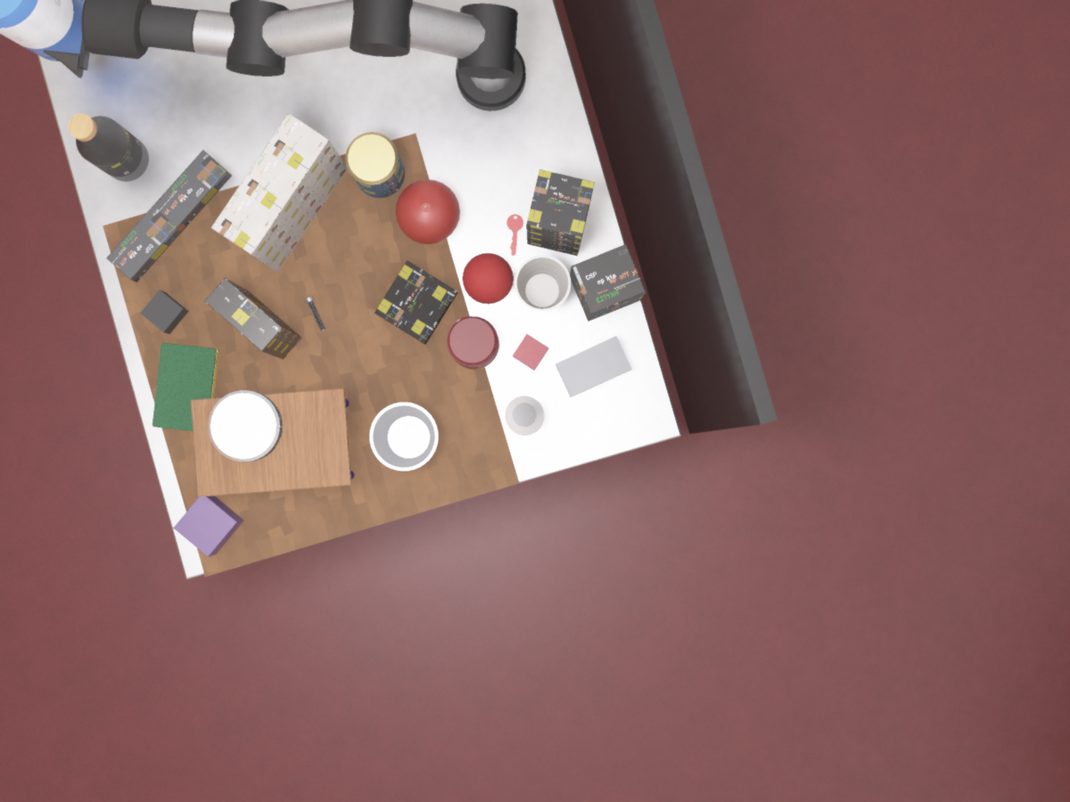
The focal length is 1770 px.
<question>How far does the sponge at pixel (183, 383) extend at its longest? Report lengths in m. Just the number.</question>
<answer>0.11</answer>
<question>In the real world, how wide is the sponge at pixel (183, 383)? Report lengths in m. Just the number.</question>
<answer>0.07</answer>
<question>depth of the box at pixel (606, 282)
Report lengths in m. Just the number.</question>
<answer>2.18</answer>
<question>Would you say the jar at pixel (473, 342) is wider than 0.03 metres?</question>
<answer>Yes</answer>
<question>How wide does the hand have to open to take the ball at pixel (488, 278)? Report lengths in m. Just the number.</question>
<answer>0.06</answer>
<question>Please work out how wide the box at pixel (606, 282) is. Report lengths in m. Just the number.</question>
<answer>0.08</answer>
